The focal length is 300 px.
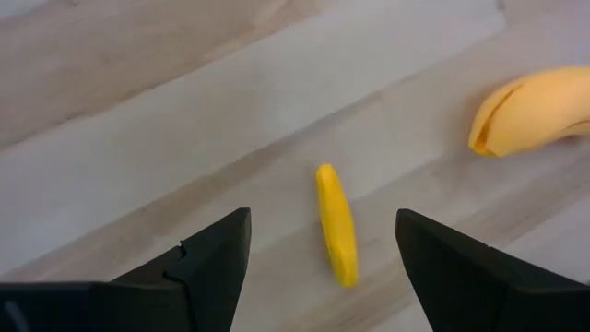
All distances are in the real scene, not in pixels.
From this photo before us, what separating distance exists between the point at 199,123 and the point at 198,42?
0.140 feet

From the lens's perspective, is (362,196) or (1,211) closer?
(1,211)

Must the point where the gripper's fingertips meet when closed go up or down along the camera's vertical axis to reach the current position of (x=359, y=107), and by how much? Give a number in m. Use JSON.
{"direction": "up", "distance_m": 0.059}

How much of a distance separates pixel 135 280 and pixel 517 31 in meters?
0.281

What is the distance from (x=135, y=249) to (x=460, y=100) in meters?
0.240

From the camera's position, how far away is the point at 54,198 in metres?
0.155

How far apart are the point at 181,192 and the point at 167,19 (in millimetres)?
93

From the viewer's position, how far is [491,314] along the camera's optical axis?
6.1cm

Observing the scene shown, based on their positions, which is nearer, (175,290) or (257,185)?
(175,290)

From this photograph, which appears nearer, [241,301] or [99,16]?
[99,16]

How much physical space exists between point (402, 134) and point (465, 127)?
0.056 meters

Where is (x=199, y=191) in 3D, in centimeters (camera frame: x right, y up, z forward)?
(-5.8, -1.3, 17.7)

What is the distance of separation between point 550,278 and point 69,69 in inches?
7.72

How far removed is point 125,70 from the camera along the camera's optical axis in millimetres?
151

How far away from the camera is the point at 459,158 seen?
23.1 centimetres

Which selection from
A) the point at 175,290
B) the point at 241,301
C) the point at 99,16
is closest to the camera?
the point at 175,290

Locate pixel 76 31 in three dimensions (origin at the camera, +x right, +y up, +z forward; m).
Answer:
(-0.106, 0.066, 0.141)

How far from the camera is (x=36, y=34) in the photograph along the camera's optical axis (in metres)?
0.137

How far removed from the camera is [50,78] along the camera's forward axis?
0.468ft

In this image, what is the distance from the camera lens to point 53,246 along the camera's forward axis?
0.160 m

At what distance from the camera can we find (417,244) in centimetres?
9.0

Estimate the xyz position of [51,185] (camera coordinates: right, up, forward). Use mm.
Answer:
(-128, -9, 153)

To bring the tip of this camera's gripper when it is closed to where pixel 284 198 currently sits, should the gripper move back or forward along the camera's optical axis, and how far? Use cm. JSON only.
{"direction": "forward", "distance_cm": 8.5}

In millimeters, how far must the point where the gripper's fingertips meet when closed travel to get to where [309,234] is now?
100

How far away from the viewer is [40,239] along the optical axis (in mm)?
157

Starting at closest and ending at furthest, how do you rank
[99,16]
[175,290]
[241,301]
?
[175,290], [99,16], [241,301]

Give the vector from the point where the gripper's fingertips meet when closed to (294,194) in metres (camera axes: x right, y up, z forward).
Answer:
(-0.012, 0.002, 0.086)
